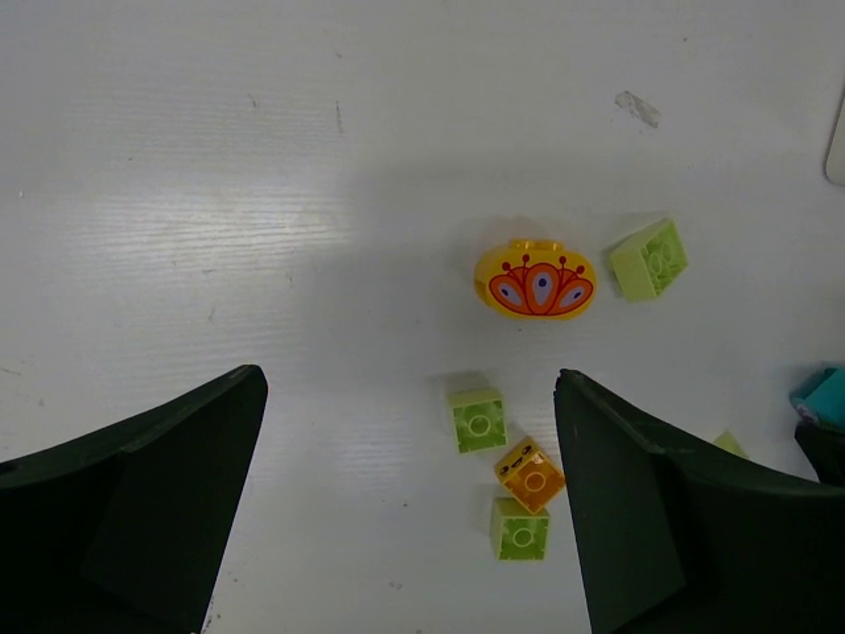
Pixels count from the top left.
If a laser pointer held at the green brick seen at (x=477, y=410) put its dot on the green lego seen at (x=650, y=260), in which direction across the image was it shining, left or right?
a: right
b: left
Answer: a: right
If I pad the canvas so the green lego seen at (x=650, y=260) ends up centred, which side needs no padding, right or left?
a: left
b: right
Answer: a: left
